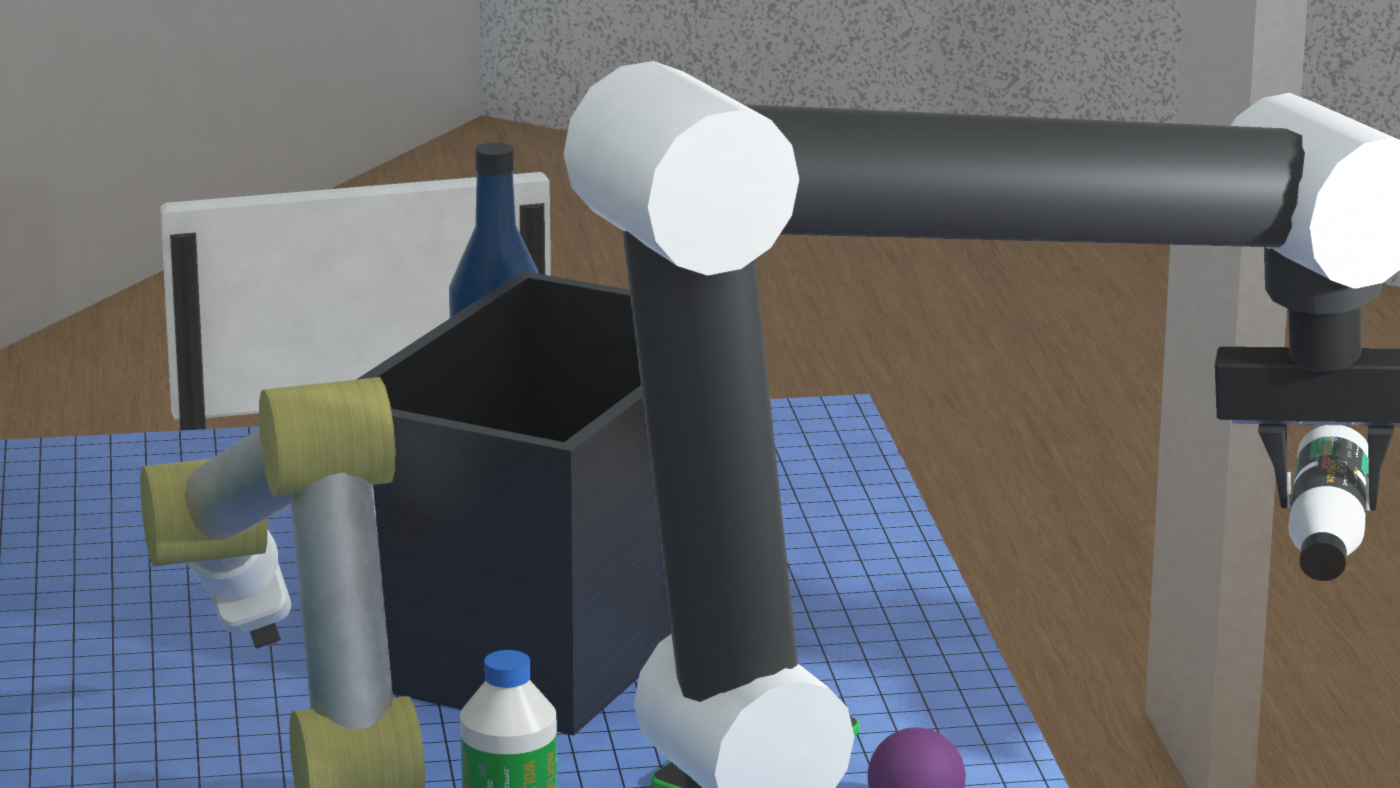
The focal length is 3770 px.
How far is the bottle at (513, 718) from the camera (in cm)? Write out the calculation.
Real size ≈ 6.3 cm
Opposite edges: (460, 718), (555, 718)
Apparent size = 555 - 460 = 95 px
Distance from the camera = focal length × real size / apparent size = 3770 × 6.3 / 95 = 250.0 cm
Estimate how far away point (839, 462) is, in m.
3.14
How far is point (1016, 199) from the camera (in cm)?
223.7
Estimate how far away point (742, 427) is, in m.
2.21
